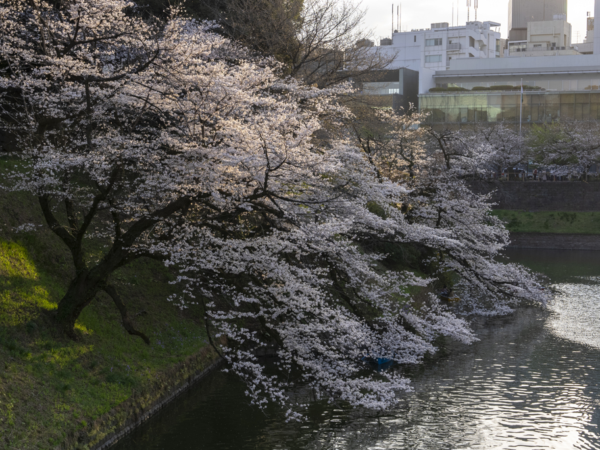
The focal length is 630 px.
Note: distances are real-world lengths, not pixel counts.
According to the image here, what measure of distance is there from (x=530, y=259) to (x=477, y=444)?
102 feet

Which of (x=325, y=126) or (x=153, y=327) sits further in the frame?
(x=325, y=126)

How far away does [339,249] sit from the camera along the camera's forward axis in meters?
13.5

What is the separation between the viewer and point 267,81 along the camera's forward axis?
59.6 feet

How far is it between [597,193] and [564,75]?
110ft

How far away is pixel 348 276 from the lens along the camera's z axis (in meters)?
15.6

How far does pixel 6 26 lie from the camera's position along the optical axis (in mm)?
17477

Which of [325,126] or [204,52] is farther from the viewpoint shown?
[325,126]

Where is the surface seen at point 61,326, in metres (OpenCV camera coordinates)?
(-4.95, 2.11, 13.03)

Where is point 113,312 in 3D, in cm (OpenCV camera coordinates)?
(-457, 215, 1536)

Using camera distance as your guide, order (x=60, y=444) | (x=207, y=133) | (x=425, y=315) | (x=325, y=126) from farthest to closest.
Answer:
(x=325, y=126), (x=425, y=315), (x=207, y=133), (x=60, y=444)

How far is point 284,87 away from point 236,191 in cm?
721

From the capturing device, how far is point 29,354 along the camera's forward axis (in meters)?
11.7

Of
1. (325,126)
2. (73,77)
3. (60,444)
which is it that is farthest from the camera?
(325,126)

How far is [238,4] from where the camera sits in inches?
1027

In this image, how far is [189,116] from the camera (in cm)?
1374

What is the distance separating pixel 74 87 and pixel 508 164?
169 feet

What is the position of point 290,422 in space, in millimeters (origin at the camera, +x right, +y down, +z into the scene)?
(-205, 4253, 13500)

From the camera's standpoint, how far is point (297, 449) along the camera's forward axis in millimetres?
12219

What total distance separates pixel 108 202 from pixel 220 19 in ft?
44.6

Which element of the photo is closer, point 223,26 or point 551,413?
point 551,413

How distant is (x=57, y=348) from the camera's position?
12.5 metres

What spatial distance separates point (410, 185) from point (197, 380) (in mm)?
13221
